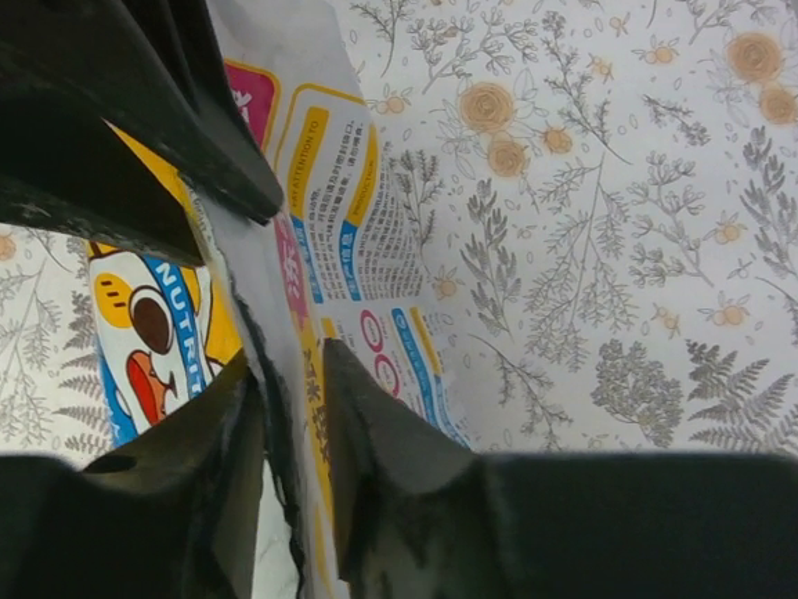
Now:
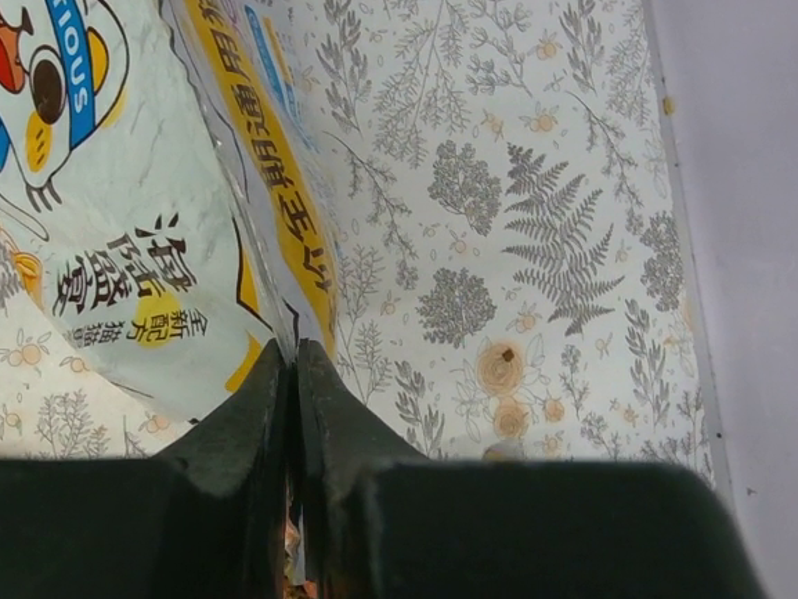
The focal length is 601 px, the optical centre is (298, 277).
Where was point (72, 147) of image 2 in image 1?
hidden
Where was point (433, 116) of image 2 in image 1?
[593, 314]
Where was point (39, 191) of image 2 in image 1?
hidden
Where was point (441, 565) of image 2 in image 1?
on the gripper
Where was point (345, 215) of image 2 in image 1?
[495, 424]
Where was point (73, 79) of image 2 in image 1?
hidden
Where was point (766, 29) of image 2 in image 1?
out of view
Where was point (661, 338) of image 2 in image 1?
out of view
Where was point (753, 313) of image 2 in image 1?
out of view
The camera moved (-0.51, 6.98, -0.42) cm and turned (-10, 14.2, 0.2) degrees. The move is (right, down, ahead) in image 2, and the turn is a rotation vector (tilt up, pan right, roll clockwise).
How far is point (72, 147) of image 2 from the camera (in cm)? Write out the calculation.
In image 1: hidden, so can't triangulate
Depth by eye ≈ 20.5 cm
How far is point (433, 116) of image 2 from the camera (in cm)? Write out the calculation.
In image 1: (593, 314)
Lens distortion: small
With the camera's turn undone = (593, 314) rotated by (10, -14.2, -0.2) degrees = (426, 209)
Disparity in y = 209 − 116 = 93 px
Pixels from centre = 209 − 277 = -68 px
Depth = (focal length × move down − pixels from centre × move ahead) ÷ disparity = (601 × 6.98 − (-68) × (-0.42)) ÷ 93 = (4194.98 − 28.56) ÷ 93 = 4166.42 ÷ 93 = 44.8 cm
